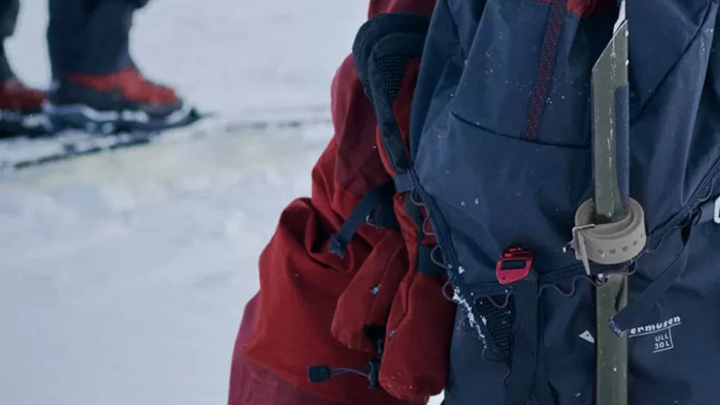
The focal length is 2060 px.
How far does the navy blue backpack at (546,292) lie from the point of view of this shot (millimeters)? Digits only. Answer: 1630
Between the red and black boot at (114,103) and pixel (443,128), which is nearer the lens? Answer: pixel (443,128)
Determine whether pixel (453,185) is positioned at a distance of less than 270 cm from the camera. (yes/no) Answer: Yes
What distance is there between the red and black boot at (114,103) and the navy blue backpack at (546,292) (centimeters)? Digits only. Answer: 173
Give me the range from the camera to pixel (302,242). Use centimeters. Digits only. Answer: 186
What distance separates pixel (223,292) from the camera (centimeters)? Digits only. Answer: 248
